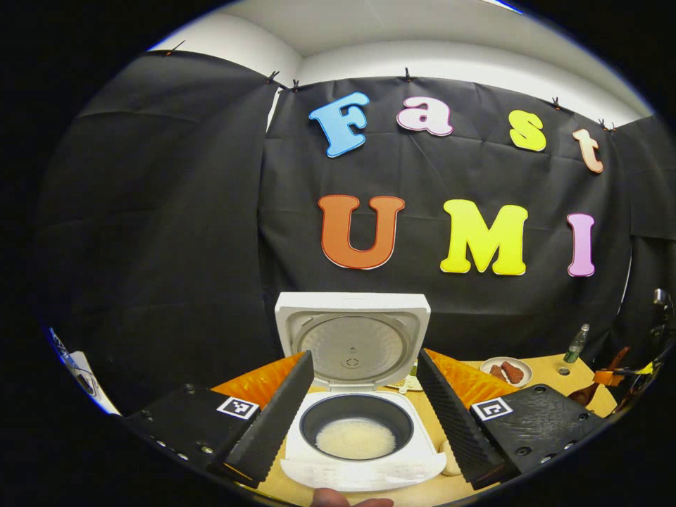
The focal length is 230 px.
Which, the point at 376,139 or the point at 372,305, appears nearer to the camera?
the point at 372,305

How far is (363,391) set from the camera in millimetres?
384

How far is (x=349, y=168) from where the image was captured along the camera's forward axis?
0.81 metres

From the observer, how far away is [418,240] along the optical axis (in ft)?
2.52

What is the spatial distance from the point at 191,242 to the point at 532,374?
1.23 metres

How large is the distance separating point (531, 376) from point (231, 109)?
4.966 feet

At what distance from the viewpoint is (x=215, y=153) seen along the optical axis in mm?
663

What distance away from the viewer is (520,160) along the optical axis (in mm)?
572

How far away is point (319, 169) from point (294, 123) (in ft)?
1.00

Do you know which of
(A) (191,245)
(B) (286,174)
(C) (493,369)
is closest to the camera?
(C) (493,369)

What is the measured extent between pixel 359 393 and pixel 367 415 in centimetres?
8.3

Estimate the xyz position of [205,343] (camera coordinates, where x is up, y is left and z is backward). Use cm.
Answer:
(-36.8, 51.4, -67.3)

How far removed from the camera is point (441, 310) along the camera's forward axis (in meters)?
0.73

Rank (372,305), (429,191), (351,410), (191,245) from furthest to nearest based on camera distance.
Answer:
(429,191) > (191,245) > (351,410) > (372,305)

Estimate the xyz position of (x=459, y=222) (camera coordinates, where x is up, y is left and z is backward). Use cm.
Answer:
(13.0, -42.9, -71.0)

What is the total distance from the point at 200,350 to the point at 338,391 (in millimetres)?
588

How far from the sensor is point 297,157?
85.3 centimetres

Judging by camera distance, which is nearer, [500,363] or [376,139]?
[500,363]

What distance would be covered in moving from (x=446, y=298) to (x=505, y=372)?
38.2cm

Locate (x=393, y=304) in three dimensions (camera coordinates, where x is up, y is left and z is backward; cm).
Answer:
(-8.2, -7.8, -30.3)

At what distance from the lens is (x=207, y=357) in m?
0.67

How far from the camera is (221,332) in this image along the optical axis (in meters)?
0.74

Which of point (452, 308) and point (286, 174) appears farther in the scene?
point (286, 174)
